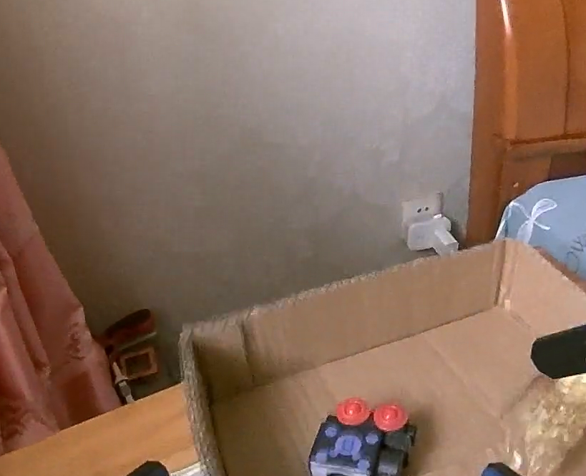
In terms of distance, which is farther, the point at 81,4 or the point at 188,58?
the point at 188,58

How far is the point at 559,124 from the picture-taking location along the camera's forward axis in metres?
0.753

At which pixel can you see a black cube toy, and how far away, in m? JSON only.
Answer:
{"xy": [362, 449], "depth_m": 0.263}

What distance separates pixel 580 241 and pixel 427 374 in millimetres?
441

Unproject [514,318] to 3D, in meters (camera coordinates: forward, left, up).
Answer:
(0.383, -0.170, -0.058)

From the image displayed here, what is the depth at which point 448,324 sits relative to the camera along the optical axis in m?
0.387

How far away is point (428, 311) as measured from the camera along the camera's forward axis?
0.375 m

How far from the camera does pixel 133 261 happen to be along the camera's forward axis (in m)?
0.880

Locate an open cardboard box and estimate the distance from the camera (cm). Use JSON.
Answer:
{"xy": [403, 306], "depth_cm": 36.5}

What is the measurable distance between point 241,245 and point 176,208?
13.8 cm

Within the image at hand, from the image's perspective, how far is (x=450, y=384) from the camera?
33.6cm

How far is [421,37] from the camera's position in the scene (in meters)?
0.843

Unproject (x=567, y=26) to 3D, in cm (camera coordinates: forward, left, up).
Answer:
(69.7, -40.4, 34.4)

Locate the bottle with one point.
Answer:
(554, 414)

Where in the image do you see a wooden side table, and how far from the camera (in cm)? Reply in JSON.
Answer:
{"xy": [60, 457], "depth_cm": 32.9}

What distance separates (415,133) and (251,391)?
69.6 cm

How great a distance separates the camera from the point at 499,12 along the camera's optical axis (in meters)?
0.682

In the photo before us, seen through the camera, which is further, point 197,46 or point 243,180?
point 243,180

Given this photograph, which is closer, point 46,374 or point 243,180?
point 46,374

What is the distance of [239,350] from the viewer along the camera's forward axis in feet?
1.093

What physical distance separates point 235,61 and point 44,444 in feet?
2.015
